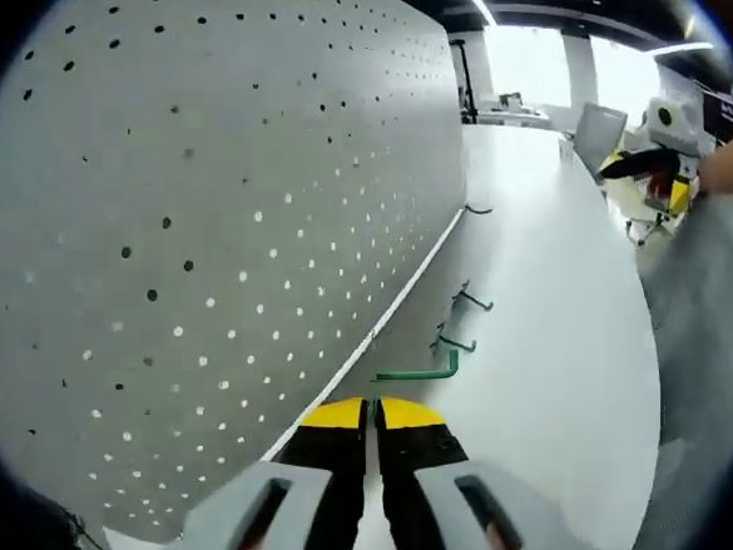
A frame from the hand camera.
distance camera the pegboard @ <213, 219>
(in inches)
Close to 4.8 inches.
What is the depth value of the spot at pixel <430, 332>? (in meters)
The depth is 0.281 meters.
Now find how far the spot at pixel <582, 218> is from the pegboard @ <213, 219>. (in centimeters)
roughly 59.5 centimeters
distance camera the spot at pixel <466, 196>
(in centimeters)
About 50.9 centimeters from the camera.
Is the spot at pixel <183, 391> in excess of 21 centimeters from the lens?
Nope
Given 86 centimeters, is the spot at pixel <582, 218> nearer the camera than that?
Yep
